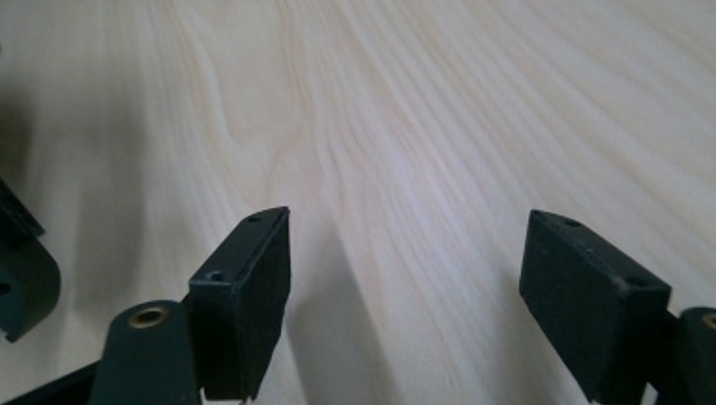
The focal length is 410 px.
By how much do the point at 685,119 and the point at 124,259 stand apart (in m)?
0.19

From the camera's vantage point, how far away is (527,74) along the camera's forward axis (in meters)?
0.15

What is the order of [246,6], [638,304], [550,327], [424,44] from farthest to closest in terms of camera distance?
[246,6]
[424,44]
[550,327]
[638,304]

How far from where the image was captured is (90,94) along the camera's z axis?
167mm

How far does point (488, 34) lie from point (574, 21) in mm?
38

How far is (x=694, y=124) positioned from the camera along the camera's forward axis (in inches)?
5.29

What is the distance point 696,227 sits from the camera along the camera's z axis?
0.374ft

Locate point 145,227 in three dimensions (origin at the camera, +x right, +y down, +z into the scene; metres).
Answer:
(-0.067, 0.008, 0.129)

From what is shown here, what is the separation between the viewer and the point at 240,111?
0.507 ft

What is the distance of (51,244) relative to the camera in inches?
5.05

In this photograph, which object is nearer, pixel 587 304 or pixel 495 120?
pixel 587 304

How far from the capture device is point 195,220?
12.9cm

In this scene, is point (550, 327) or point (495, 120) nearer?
point (550, 327)

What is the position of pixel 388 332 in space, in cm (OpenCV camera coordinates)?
(0.8, 3.4, 10.5)

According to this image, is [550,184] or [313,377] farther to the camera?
[550,184]

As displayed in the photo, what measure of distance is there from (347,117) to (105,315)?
3.84 inches

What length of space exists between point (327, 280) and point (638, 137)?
11.3 cm

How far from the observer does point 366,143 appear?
0.462 ft

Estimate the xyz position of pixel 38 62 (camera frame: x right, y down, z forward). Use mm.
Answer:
(-141, -62, 183)

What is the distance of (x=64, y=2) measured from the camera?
209mm

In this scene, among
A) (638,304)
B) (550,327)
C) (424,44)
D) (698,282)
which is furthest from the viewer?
(424,44)

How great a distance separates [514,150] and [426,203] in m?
0.04
